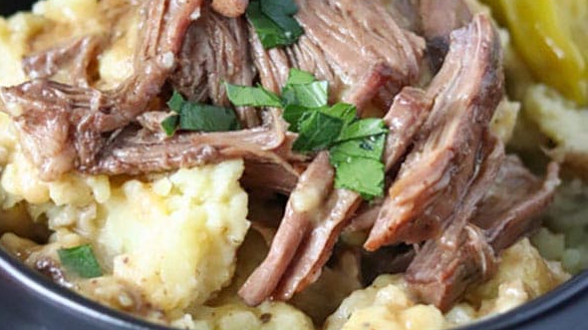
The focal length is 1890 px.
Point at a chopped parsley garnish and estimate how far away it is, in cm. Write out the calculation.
Location: (327, 130)
Edges: (227, 83), (384, 172)
Size in pixels = √((384 − 227)² + (172 − 83)²) = 180 px
Physical size ≈ 3.4 cm
Depth = focal length × physical size / size in pixels = 1890 × 3.4 / 180 = 35.7 cm
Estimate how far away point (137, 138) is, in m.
0.36
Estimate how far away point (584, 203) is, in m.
0.39
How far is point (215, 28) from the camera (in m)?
0.37
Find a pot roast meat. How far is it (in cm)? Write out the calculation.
Location: (341, 46)
Edges: (32, 54), (552, 188)
Size in pixels = √((552 − 32)² + (188 − 54)²) = 537 px
Physical size ≈ 10.3 cm
Depth = focal length × physical size / size in pixels = 1890 × 10.3 / 537 = 36.3 cm
